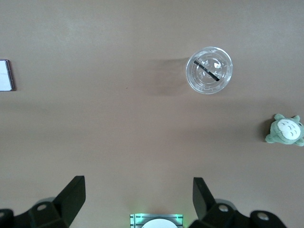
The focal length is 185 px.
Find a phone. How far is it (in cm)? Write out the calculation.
Location: (5, 75)
Endpoints: (7, 60), (7, 91)
Apparent size = 91 - 60 = 31 px
True size ≈ 8.8 cm
Depth = focal length × true size / apparent size = 185 × 8.8 / 31 = 52.5 cm
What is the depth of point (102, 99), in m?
0.548
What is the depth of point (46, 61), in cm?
51.5
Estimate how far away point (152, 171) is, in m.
0.621
